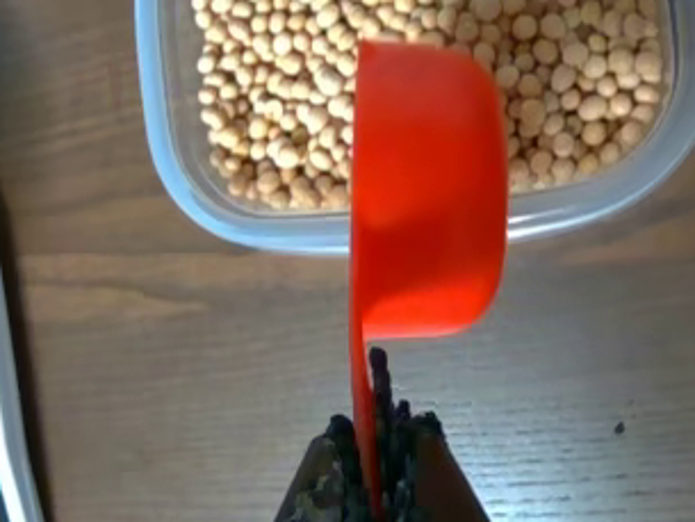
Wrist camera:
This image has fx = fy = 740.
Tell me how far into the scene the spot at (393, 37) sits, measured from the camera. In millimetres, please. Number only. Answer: 212
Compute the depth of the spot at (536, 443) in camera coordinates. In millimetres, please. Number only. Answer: 264
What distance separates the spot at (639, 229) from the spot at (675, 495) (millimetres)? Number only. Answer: 90
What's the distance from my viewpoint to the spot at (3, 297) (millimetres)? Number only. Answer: 336
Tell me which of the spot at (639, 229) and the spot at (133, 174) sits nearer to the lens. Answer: spot at (639, 229)
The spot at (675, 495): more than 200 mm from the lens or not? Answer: yes
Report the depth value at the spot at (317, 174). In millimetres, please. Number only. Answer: 226
